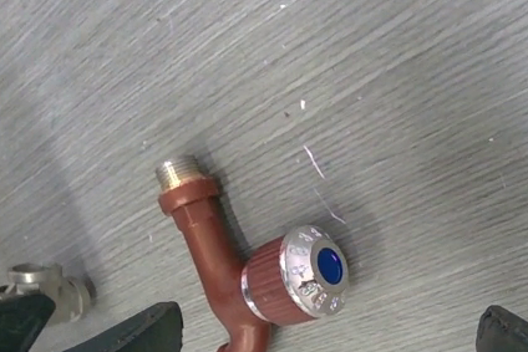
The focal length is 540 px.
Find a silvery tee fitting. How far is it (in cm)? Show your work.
Pixel: (36, 277)
Opposite edges: (8, 273), (87, 309)
Size in pixels = sqrt((87 - 8)**2 + (309 - 273)**2) = 87 px
Physical size ~ 4.4 cm
Distance = focal length * physical size / size in pixels = 540 * 4.4 / 87 = 27.3 cm
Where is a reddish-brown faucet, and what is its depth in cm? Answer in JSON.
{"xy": [282, 290], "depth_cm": 20.8}
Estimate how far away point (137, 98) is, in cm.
26.9
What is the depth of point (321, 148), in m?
0.231
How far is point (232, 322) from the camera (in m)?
0.242
